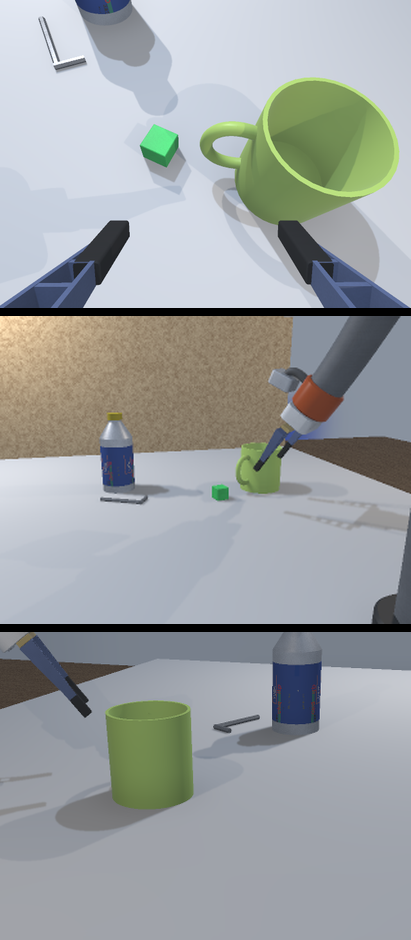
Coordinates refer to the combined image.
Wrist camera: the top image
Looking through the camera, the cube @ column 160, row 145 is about 8in away.
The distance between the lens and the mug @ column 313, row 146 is 9in.
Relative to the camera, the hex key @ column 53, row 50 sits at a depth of 11in.
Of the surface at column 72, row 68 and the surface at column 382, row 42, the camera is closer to the surface at column 72, row 68.
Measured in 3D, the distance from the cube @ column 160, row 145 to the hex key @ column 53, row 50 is 7in.
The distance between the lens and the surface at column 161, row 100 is 10in.
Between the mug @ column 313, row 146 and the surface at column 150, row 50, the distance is 8in.
